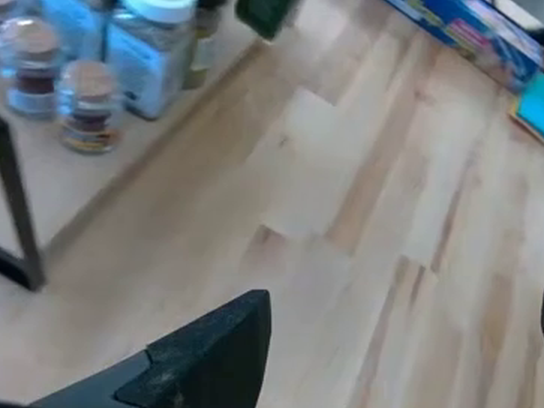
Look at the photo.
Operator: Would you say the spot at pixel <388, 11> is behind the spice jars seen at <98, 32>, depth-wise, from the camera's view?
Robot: yes
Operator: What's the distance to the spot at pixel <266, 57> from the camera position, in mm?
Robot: It's about 548 millimetres away.
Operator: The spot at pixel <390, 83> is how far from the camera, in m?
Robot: Roughly 0.601 metres.
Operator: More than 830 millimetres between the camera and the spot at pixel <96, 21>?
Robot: no
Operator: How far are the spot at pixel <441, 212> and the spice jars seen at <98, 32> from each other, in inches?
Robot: Approximately 14.3 inches.
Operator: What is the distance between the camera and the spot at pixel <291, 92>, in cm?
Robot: The spot at pixel <291, 92> sits about 53.4 centimetres away.
